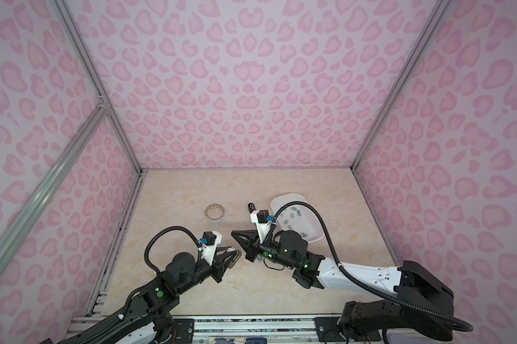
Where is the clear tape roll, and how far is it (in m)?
(215, 211), 1.055 m
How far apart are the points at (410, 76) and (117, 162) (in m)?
1.28
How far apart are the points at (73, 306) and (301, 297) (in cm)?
80.3
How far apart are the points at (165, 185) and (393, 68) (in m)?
1.11
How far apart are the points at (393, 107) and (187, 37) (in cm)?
87.8
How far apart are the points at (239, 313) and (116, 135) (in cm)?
93.3
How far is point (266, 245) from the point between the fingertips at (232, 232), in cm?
13.4
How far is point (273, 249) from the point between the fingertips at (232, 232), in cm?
14.5
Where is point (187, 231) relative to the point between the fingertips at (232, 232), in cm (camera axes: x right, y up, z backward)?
-11.7, 2.7, 12.3
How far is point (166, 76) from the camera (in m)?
0.90
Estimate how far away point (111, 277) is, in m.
0.88
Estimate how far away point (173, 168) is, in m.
1.27
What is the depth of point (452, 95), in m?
0.72
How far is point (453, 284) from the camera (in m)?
0.73
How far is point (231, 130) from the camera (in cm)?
108.9
